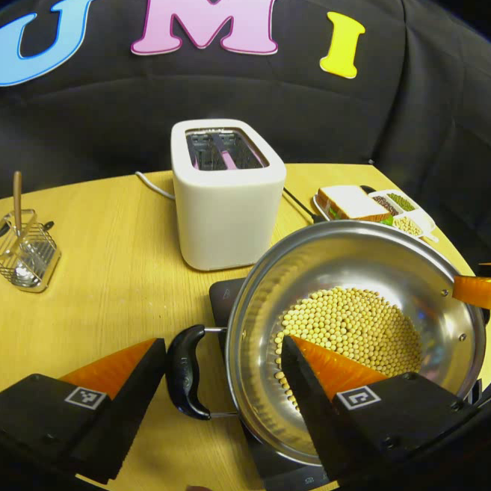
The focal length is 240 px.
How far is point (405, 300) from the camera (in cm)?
20.5
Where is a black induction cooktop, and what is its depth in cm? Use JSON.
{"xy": [223, 296], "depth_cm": 24.3}
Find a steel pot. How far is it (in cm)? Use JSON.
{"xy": [344, 266], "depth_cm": 22.6}
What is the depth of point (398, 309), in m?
0.205
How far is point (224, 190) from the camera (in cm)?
22.9
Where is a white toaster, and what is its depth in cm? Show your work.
Pixel: (224, 192)
Endpoints: (175, 198), (284, 187)
Size in pixels = sqrt((284 - 175)**2 + (198 - 187)**2) = 110 px
Real size ~ 11.3 cm
Depth = focal length * real size / size in pixels = 240 * 11.3 / 110 = 24.7 cm
